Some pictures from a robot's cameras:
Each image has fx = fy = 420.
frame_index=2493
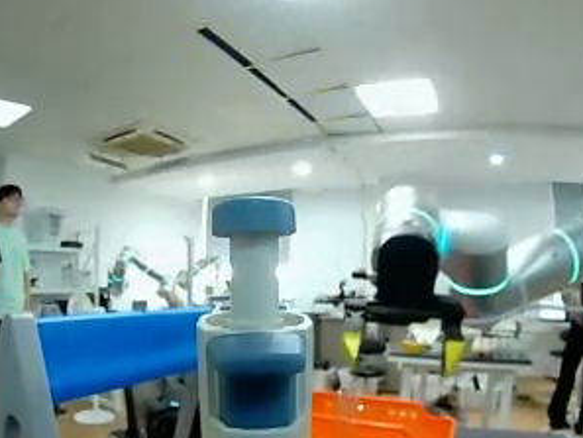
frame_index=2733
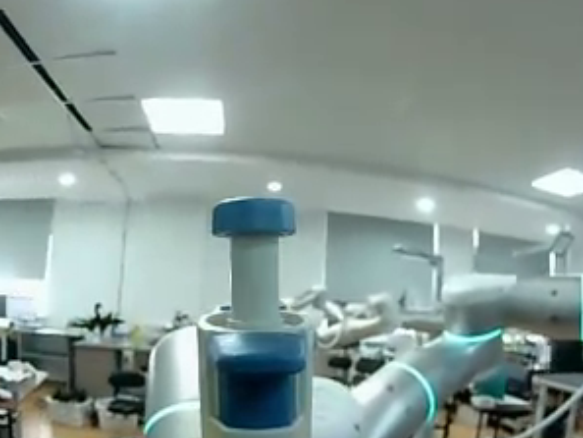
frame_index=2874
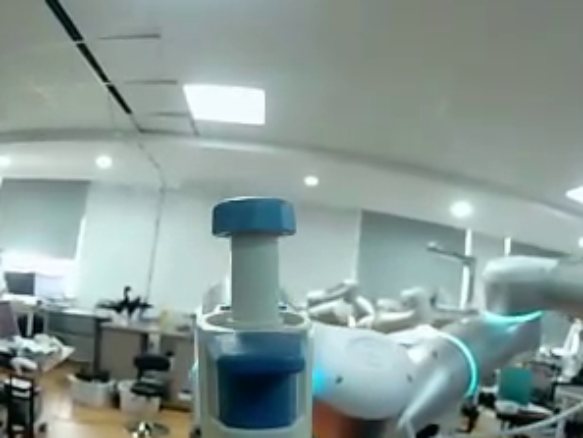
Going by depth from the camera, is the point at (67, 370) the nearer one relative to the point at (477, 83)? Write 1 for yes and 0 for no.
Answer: 0
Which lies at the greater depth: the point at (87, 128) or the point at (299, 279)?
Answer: the point at (299, 279)
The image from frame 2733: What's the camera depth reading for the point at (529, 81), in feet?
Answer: approximately 7.3 feet
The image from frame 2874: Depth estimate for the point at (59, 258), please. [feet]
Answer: approximately 16.0 feet
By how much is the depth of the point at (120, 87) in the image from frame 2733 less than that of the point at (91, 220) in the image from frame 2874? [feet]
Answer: 7.9 feet
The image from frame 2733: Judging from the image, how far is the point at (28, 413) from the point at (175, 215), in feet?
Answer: approximately 9.9 feet
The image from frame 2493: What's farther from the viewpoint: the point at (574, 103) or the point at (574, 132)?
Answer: the point at (574, 132)
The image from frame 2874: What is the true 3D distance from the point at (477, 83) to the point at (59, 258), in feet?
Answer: approximately 16.6 feet
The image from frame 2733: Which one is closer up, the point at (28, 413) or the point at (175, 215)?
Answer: the point at (28, 413)
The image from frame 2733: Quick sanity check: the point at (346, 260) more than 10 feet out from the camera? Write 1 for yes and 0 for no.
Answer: 1
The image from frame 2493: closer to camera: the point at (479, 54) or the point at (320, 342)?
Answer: the point at (479, 54)
